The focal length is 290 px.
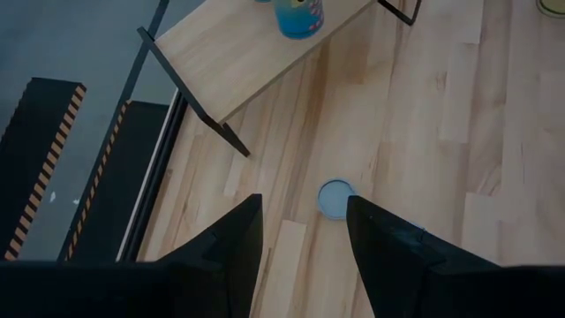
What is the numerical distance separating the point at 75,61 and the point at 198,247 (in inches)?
91.59

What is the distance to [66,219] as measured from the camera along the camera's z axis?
1.530m

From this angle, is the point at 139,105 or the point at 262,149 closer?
the point at 262,149

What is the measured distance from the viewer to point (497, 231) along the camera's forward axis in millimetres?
418

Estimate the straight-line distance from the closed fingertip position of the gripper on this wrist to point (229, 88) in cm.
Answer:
33.4

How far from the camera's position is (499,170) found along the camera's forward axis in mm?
440

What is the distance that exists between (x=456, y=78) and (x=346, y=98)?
0.627ft

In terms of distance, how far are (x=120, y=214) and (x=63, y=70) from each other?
3.666ft

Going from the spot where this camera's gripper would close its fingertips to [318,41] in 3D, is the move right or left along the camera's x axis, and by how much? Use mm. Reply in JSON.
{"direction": "right", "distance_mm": 37}

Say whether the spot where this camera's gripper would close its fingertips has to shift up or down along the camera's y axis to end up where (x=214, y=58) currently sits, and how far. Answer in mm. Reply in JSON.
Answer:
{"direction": "up", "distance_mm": 174}

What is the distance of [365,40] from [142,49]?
1648 millimetres

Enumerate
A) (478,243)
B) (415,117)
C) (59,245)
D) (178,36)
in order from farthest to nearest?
(59,245), (415,117), (178,36), (478,243)

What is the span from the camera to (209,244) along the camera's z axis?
0.066m

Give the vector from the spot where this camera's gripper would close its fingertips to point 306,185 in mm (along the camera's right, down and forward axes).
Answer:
(28, 20, 385)

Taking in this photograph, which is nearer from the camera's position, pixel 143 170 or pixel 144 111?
pixel 143 170

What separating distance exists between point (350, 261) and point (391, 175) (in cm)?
15.4

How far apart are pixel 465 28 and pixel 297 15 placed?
351 mm

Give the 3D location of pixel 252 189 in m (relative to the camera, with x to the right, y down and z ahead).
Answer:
(-0.056, 0.049, 0.512)

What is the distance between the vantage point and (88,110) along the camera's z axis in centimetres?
170.5

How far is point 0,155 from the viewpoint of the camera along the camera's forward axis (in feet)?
5.623

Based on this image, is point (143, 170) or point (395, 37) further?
point (143, 170)

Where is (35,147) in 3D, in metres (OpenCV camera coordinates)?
(-1.472, -0.084, 1.673)

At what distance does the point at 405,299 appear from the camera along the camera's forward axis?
6.7 cm

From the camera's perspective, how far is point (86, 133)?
1659 millimetres

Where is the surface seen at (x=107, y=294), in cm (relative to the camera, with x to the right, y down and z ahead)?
(-2.2, 1.6, 3.5)

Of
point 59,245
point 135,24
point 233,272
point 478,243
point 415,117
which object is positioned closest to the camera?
point 233,272

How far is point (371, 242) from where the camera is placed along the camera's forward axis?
0.085 metres
